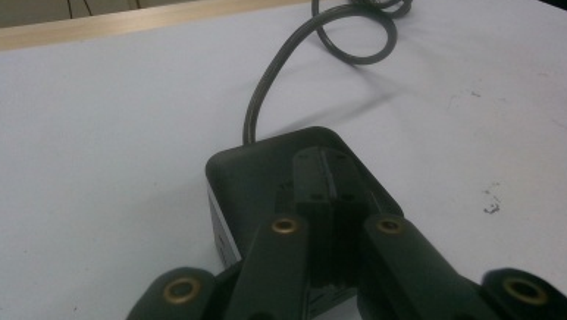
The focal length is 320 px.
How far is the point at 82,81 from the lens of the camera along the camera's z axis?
242 mm

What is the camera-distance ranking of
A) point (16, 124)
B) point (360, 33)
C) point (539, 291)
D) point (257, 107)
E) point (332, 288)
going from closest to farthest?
point (539, 291)
point (332, 288)
point (257, 107)
point (16, 124)
point (360, 33)

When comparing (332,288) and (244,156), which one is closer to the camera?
(332,288)

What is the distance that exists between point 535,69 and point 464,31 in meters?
0.09

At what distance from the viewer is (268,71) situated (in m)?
0.19

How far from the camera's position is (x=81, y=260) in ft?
0.49

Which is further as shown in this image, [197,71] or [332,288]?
[197,71]

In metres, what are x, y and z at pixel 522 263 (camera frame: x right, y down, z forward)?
(0.128, 0.055, 0.168)

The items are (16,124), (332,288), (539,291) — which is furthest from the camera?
(16,124)

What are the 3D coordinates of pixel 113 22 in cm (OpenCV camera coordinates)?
(-18.4, -14.9, 34.4)

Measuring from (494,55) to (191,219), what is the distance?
1.148 feet

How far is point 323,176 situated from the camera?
0.09 metres

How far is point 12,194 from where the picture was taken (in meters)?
0.17

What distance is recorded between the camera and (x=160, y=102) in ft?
0.76

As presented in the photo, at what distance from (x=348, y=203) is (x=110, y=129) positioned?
187 mm

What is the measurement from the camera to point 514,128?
248 millimetres

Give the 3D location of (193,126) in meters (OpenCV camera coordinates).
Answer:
(-0.061, -0.023, 0.218)

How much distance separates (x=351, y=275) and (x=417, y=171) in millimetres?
145

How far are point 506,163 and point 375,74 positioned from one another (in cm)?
12.7

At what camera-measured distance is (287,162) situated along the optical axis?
11.8 centimetres

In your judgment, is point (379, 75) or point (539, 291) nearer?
point (539, 291)

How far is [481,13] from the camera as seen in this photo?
41.0cm

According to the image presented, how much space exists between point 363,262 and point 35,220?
6.66 inches
